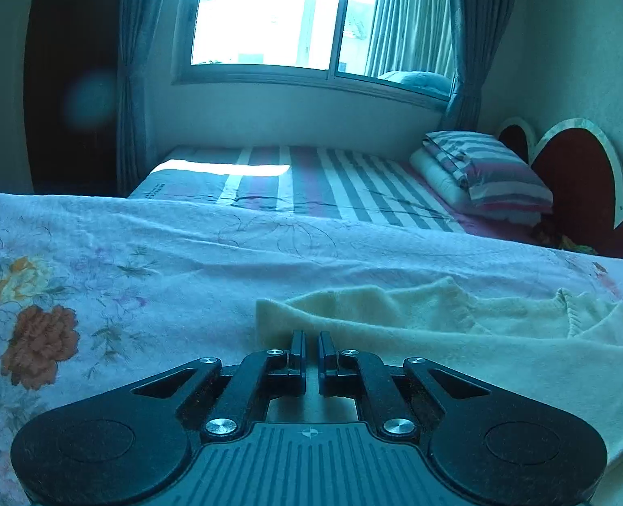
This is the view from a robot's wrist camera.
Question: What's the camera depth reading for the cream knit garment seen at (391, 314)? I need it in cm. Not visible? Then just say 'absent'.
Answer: About 18.3 cm

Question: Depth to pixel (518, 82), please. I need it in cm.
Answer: About 143.4 cm

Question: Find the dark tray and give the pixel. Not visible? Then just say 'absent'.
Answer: absent

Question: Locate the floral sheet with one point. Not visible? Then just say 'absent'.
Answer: (107, 269)

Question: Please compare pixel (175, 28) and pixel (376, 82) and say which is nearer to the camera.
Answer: Pixel (175, 28)

